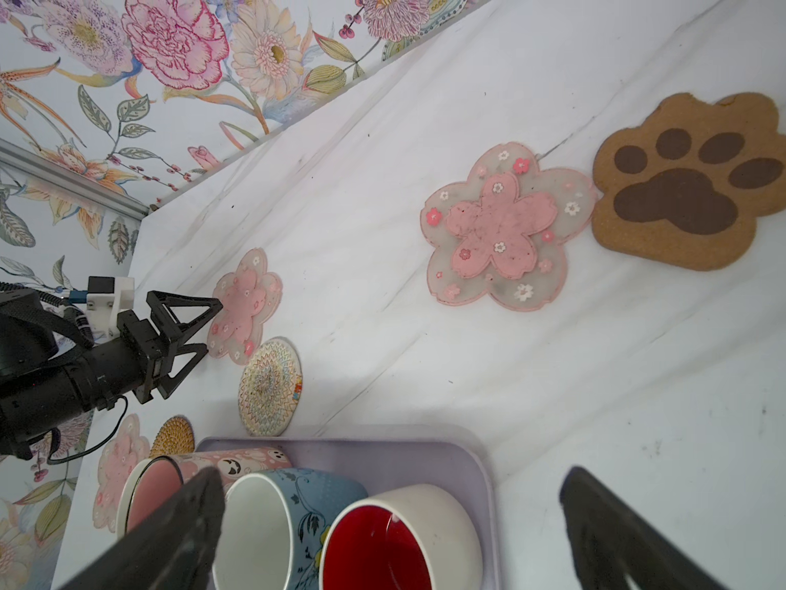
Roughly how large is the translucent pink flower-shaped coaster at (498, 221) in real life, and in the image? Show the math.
Actual span ≈ 13.9 cm
Edges: (470, 302), (530, 152)
Span in the image = √((530 − 470)² + (302 − 152)²) = 162 px
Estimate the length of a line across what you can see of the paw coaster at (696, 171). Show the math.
Actual span ≈ 11.8 cm
Edges: (703, 102), (703, 270)
Span in the image = 270 − 102 = 168 px
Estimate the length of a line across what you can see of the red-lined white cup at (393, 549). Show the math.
Actual span ≈ 10.5 cm
Edges: (323, 549), (481, 549)
Span in the image = 481 − 323 = 158 px
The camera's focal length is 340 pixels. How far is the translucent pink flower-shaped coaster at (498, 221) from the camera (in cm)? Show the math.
Depth = focal length × actual span / span in the image = 340 × 13.9 / 162 = 29.2 cm
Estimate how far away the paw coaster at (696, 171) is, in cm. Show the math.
Depth = focal length × actual span / span in the image = 340 × 11.8 / 168 = 23.9 cm
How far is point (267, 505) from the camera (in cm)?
27.0
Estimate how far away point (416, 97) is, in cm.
41.5
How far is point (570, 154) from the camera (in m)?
0.294
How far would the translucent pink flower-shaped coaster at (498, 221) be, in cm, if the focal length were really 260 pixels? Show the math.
Depth = focal length × actual span / span in the image = 260 × 13.9 / 162 = 22.3 cm
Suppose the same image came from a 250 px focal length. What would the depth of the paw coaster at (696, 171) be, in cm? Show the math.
Depth = focal length × actual span / span in the image = 250 × 11.8 / 168 = 17.6 cm
